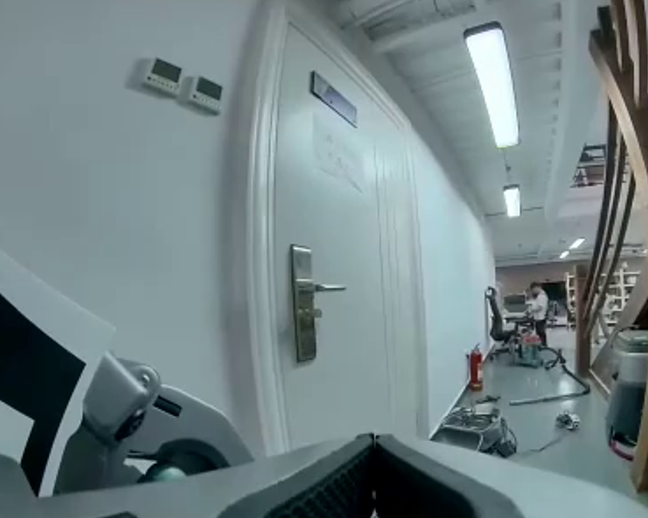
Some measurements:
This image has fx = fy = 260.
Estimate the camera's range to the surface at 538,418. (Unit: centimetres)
147.1
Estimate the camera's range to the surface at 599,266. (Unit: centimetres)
160.2
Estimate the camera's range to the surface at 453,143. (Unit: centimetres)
267.6
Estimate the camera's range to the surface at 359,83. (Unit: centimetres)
131.7
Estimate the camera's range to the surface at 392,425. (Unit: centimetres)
112.6
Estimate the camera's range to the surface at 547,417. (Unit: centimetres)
145.8
